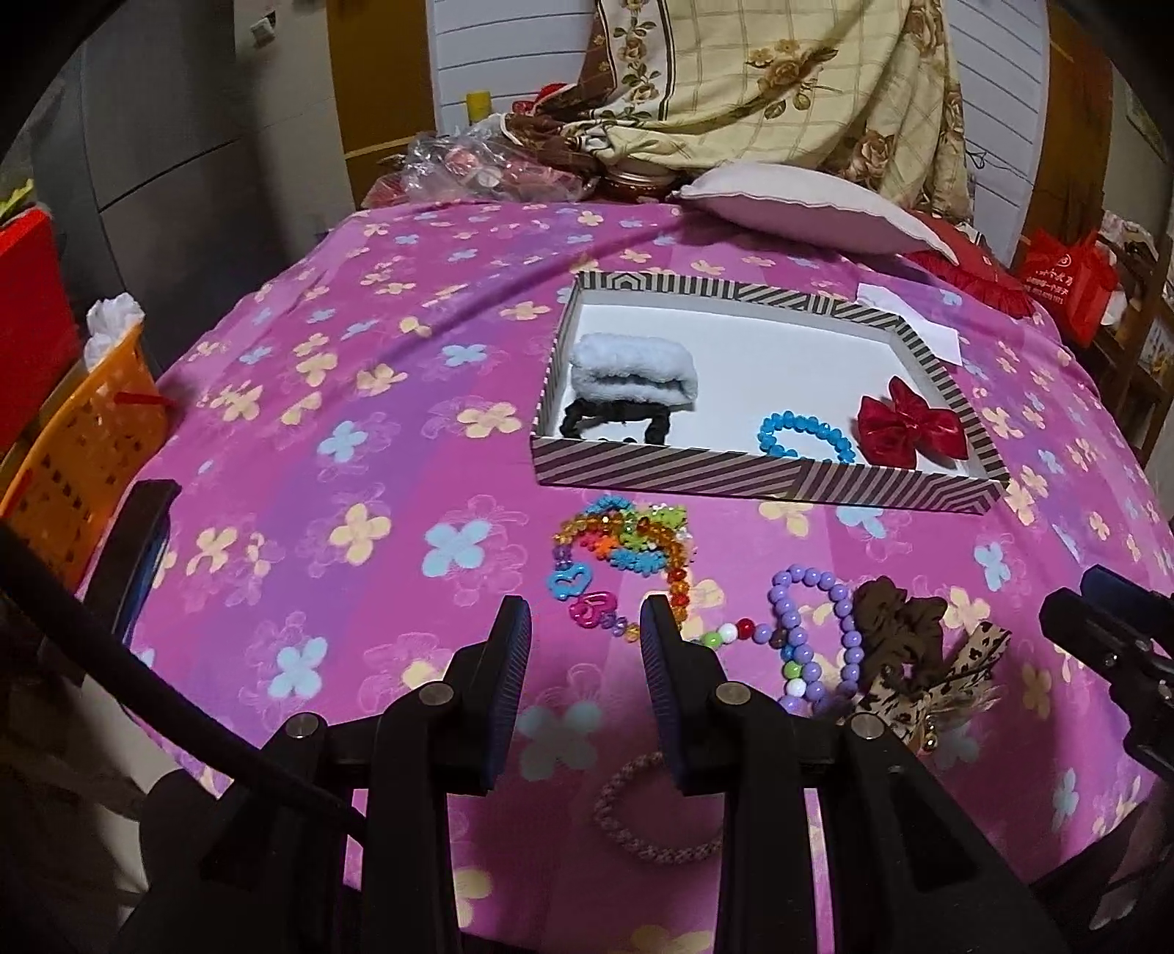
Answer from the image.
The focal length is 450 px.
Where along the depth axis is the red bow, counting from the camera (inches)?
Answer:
Around 10.4 in.
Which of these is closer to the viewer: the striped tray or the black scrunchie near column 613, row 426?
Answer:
The striped tray.
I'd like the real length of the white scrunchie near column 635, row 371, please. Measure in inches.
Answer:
Around 3.2 in.
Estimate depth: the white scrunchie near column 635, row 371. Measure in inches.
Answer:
Around 10.7 in.
